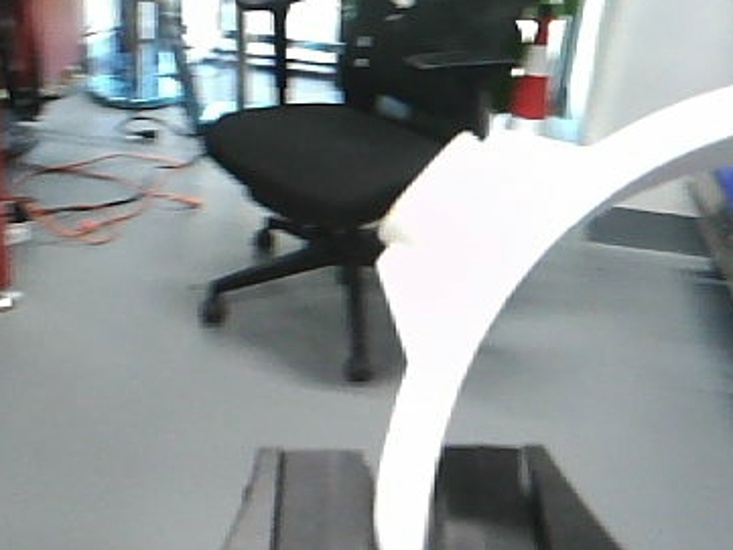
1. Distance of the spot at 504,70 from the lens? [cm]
190.1
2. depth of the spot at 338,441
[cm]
183.2
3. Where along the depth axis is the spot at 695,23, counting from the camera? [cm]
229.3
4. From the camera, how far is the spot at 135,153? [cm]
289.0
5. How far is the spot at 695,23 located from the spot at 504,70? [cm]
65.9
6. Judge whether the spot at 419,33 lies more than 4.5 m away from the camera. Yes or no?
no
